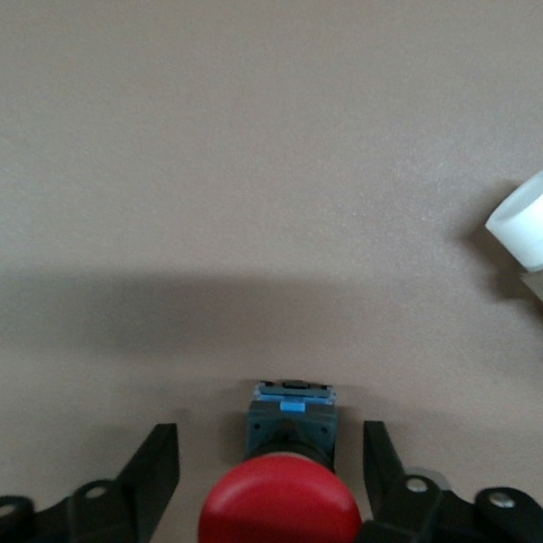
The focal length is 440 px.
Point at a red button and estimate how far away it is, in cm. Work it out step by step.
Position in the image: (278, 498)
Edges: (207, 498), (353, 498)
Span in the image = 353 - 207 = 146 px
Real span ≈ 3.4 cm
Distance from the camera = focal length × real span / span in the image = 440 × 3.4 / 146 = 10.2 cm
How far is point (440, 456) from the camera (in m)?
0.174
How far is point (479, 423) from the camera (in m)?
0.173
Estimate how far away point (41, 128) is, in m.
0.172
